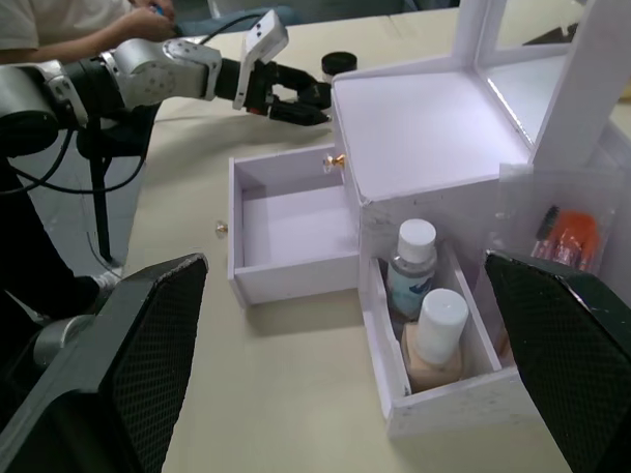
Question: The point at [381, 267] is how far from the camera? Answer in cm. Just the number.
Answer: 31.3

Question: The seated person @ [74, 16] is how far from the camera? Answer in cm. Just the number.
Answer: 87.9

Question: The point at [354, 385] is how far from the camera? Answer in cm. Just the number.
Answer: 31.1

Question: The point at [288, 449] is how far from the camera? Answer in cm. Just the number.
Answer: 28.5

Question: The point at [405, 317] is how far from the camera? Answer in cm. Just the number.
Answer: 30.2

